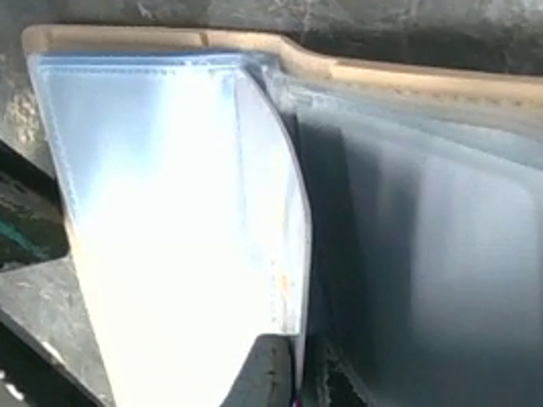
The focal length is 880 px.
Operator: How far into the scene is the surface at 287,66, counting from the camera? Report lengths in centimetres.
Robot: 15 cm
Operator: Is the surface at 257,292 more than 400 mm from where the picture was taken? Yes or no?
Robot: No
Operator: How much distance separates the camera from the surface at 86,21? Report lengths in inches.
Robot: 7 in
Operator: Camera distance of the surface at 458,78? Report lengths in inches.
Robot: 5 in
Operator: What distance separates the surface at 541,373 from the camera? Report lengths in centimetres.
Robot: 12 cm
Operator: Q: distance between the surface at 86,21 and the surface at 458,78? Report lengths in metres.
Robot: 0.09 m
